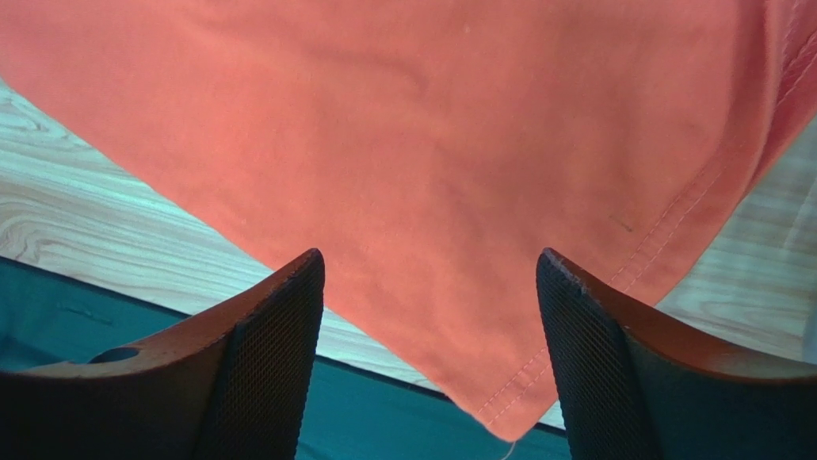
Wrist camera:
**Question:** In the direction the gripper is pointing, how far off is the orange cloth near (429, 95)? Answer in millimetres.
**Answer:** 67 millimetres.

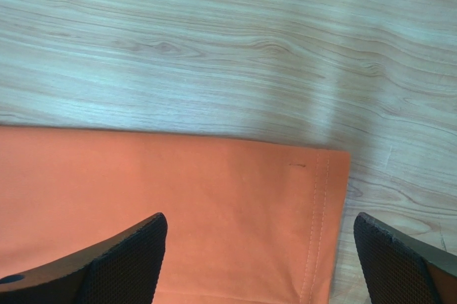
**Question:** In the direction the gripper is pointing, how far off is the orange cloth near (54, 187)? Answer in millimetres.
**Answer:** 55 millimetres.

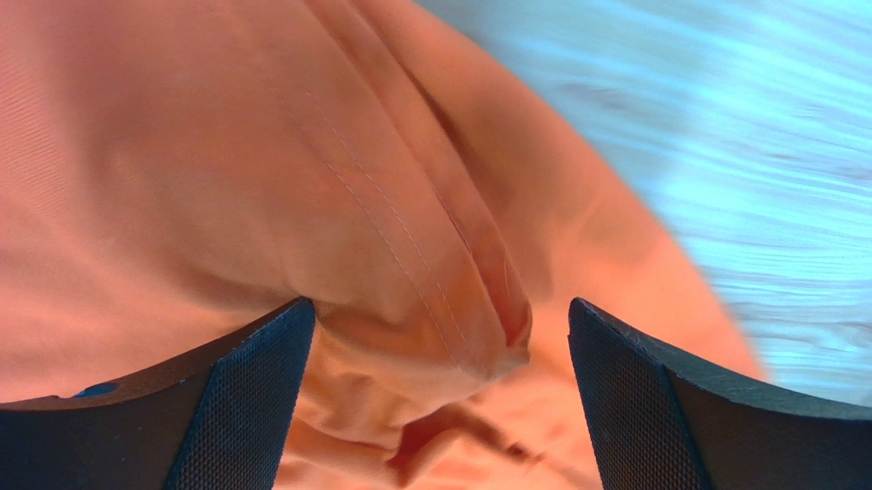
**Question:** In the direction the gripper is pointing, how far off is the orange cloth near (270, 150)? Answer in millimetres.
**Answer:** 20 millimetres.

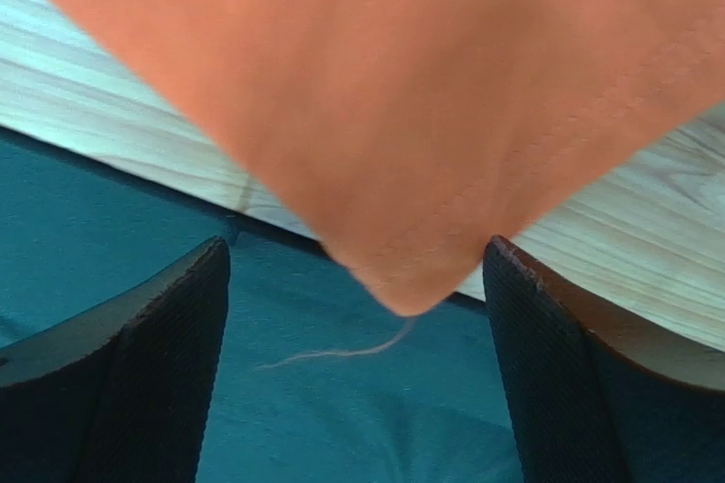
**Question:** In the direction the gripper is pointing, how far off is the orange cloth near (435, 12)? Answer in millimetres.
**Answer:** 26 millimetres.

